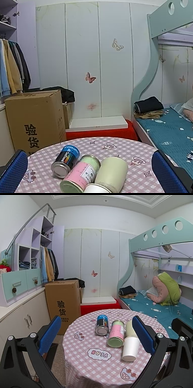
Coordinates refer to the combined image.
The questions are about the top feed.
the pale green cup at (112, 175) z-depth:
0.349 metres
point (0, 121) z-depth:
1.106 metres
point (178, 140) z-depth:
1.141 metres
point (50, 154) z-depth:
0.572 metres
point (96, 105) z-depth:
1.945 metres
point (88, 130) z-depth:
1.636 metres
